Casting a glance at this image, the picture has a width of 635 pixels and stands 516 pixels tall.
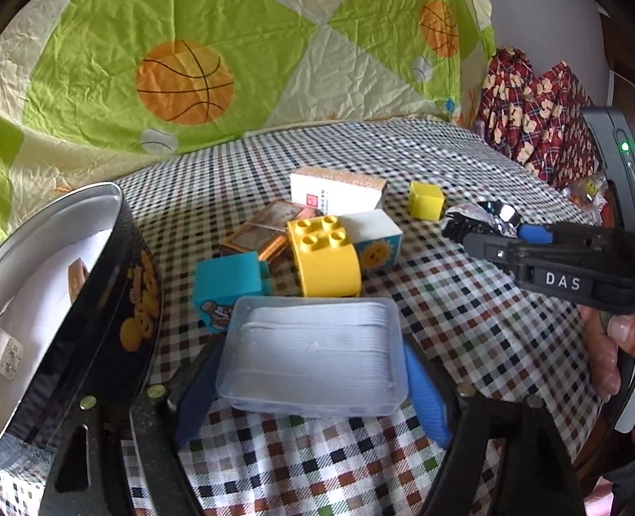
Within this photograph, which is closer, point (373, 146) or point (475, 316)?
point (475, 316)

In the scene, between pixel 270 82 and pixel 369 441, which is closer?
pixel 369 441

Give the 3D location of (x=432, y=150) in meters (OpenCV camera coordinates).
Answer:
(0.194, -0.184, 0.383)

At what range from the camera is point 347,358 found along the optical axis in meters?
0.10

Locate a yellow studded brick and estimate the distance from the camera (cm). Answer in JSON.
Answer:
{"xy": [325, 255], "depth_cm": 13.9}

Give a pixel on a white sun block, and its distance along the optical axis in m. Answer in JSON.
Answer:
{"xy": [374, 242], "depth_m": 0.162}

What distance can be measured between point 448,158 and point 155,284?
1.407 ft

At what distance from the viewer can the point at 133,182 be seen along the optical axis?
326 mm

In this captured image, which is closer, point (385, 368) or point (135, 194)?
point (385, 368)

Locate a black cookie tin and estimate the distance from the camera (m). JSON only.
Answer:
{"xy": [119, 285], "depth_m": 0.107}

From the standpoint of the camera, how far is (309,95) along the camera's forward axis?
41.3cm

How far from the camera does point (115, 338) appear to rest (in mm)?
98

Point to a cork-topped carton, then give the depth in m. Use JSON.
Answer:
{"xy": [336, 191], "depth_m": 0.200}

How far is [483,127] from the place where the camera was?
0.59 meters

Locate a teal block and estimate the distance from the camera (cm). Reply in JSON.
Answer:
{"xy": [227, 283], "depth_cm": 13.4}

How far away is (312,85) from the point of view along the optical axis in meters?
0.40

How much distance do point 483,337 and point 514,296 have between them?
5.8 cm

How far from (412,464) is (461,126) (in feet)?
2.39

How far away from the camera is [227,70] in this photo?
317mm

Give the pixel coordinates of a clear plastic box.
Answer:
[315,353]

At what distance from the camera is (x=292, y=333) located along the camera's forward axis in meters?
0.11

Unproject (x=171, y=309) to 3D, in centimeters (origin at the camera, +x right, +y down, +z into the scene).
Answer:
(-10.0, 3.5, 15.6)
